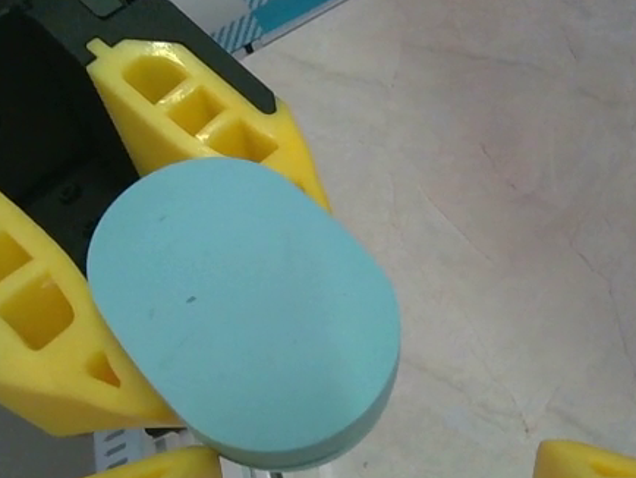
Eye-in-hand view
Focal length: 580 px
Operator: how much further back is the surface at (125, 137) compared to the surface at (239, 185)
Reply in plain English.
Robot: About 29 mm.
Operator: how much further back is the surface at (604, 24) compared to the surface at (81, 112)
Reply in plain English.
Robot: About 280 mm.
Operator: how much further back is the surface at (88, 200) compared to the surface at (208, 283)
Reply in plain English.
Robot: About 72 mm.
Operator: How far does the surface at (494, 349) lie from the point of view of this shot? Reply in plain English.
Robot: Looks like 343 mm.
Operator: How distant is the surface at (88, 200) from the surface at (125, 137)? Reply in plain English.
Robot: About 40 mm, straight-line.
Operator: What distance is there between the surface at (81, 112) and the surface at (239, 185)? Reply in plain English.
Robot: About 62 mm apart.
